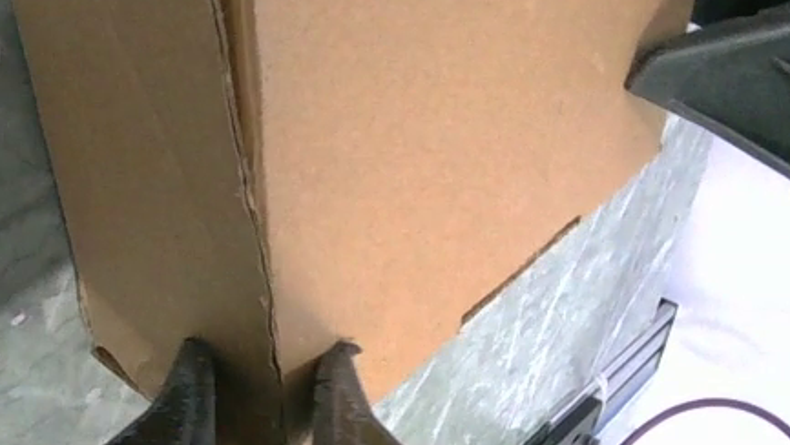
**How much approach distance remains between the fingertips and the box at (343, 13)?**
0.016 m forward.

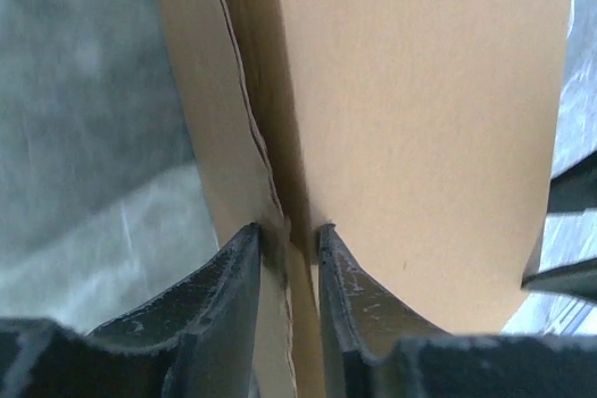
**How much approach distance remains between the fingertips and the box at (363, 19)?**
0.038 m forward.

